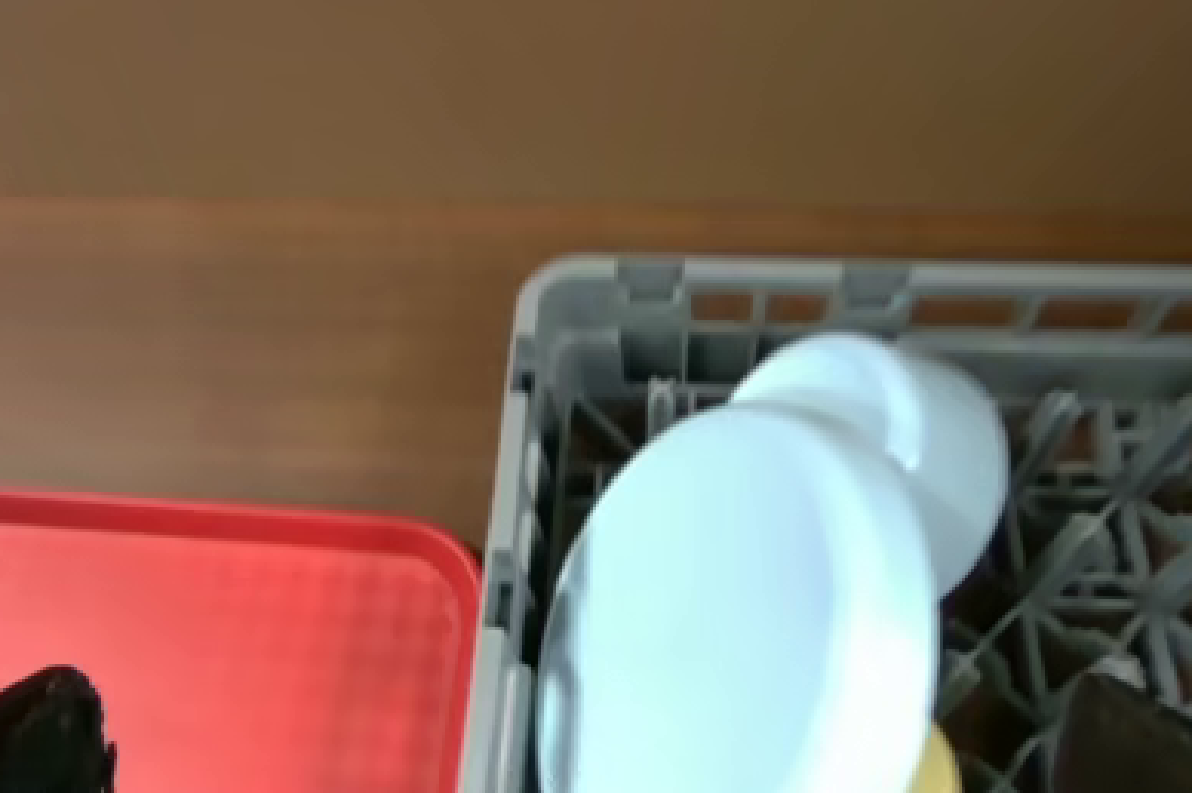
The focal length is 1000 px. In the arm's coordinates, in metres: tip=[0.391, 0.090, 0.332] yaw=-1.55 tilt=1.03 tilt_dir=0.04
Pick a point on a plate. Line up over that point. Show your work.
Plate: at (738, 634)
Where the gripper would land: below the image
Gap right in the image ≈ 0.040 m
Gap up in the image ≈ 0.077 m
Image right, in the arm's axes = (cos(yaw), sin(yaw)) = (cos(-1.55), sin(-1.55)) = (0.021, -1.000)
Image up, in the arm's axes = (-sin(yaw), cos(yaw)) = (1.000, 0.021)
Move = gap right × image right + gap up × image up = 0.040 × (0.021, -1.000) + 0.077 × (1.000, 0.021) = (0.078, -0.038) m
Target = tip + move = (0.391, 0.090) + (0.078, -0.038) = (0.469, 0.052) m
Distance to move = √(0.078² + (-0.038)²) = 0.087 m
Lined up to begin with (within 0.02 m)? 0.087 ≥ 0.02, so no
